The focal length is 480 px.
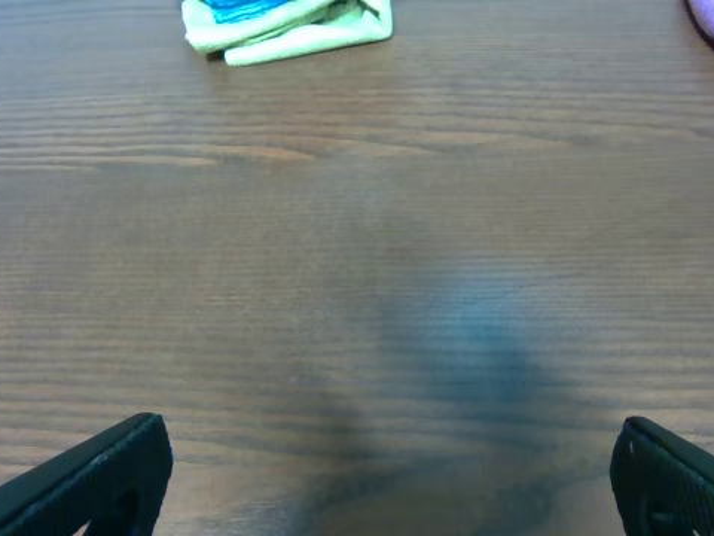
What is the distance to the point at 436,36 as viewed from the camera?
380 mm

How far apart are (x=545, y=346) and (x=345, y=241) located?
0.115 meters

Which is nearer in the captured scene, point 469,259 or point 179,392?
point 179,392

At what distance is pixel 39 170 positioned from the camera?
1.040 feet

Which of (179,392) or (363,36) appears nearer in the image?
(179,392)

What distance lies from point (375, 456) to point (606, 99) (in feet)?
0.924

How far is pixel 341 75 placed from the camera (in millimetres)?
356

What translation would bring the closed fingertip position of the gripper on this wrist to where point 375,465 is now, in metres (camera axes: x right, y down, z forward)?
(0.003, 0.046, 0.101)

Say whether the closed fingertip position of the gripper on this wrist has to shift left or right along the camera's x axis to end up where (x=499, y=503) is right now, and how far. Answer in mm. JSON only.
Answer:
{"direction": "right", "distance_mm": 51}

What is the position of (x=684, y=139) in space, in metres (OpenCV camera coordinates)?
(0.208, -0.082, 0.292)

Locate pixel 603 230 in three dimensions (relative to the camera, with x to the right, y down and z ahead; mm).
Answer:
(135, -21, 256)

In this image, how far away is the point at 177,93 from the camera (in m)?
0.357

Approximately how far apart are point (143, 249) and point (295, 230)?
84mm

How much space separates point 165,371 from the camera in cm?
22.8

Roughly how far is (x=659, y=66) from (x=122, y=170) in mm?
379

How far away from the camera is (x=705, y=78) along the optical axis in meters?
0.326

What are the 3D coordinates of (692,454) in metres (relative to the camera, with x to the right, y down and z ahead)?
(0.053, 0.030, 0.073)

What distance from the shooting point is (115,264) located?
0.268 meters

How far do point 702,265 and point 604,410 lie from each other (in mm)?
103

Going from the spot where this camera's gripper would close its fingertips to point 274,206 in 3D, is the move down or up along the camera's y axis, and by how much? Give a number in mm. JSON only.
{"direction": "up", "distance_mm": 70}

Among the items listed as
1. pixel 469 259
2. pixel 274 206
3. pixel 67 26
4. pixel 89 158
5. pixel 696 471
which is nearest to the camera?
pixel 696 471

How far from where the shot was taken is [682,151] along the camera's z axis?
11.26 inches

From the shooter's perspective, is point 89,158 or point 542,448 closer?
point 542,448

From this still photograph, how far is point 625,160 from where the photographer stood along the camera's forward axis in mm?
286

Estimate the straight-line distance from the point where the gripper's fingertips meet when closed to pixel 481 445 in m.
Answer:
0.119

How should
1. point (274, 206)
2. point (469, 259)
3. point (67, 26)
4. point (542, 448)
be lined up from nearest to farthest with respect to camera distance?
1. point (542, 448)
2. point (469, 259)
3. point (274, 206)
4. point (67, 26)

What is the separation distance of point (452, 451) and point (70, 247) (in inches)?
9.11
